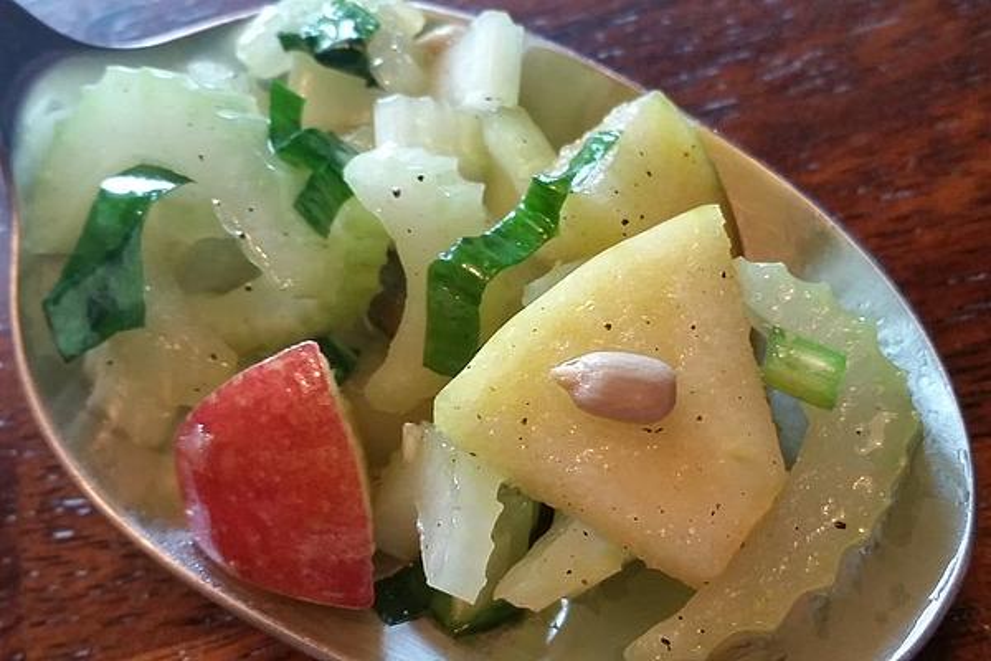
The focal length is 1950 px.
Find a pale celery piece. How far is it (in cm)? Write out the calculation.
Position in the image: (187, 149)
Opposite edges: (58, 129), (336, 248)
Size in the image = √((336 − 58)² + (248 − 129)²) = 302 px
True size ≈ 2.5 cm
Depth = focal length × true size / size in the image = 1950 × 2.5 / 302 = 16.1 cm
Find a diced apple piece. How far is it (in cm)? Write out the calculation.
Position in the image: (633, 463)
Opposite edges: (590, 261), (692, 582)
Size in the image = √((692 − 590)² + (582 − 261)²) = 337 px
True size ≈ 2.4 cm
Depth = focal length × true size / size in the image = 1950 × 2.4 / 337 = 13.9 cm
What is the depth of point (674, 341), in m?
0.14
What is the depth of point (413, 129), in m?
0.16
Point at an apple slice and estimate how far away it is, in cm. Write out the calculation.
Position in the image: (281, 481)
Opposite edges: (245, 372), (321, 600)
Size in the image = √((321 − 245)² + (600 − 372)²) = 240 px
True size ≈ 1.8 cm
Depth = focal length × true size / size in the image = 1950 × 1.8 / 240 = 14.6 cm
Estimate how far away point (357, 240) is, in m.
0.16
